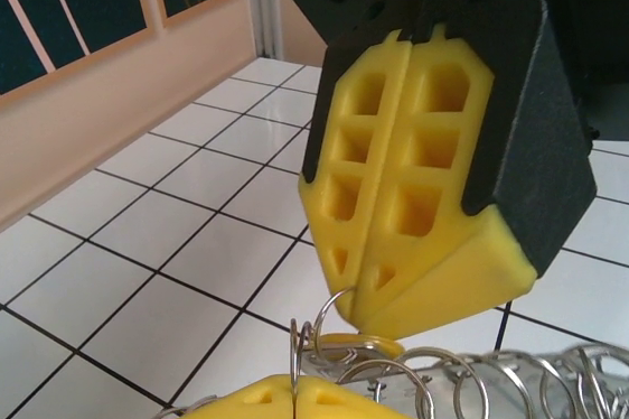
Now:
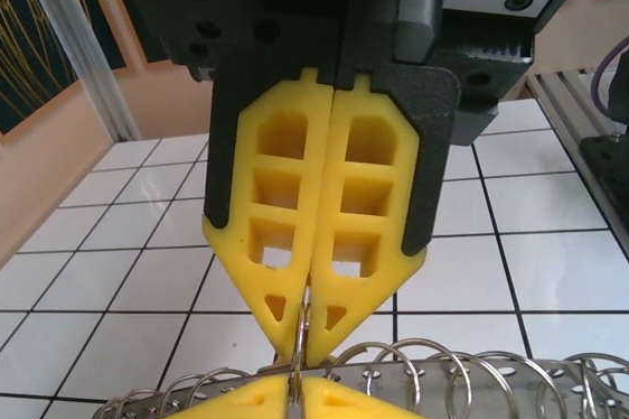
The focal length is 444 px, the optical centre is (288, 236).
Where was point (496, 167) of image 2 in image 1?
out of view
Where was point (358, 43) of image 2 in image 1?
moved
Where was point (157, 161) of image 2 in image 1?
[295, 86]
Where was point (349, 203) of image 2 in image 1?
moved
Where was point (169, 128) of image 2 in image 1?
[313, 57]
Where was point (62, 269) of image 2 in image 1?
[186, 160]
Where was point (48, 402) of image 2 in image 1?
[151, 273]
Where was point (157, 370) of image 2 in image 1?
[253, 281]
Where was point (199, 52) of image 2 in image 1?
moved
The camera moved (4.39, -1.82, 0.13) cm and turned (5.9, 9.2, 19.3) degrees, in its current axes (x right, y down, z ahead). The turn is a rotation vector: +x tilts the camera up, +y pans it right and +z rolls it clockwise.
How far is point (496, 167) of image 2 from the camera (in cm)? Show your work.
Same point in image 1: out of view, so can't triangulate
Depth ~ 52.1 cm
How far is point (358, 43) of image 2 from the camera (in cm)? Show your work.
Same point in image 1: it moved, so can't triangulate
Depth ~ 9.4 cm
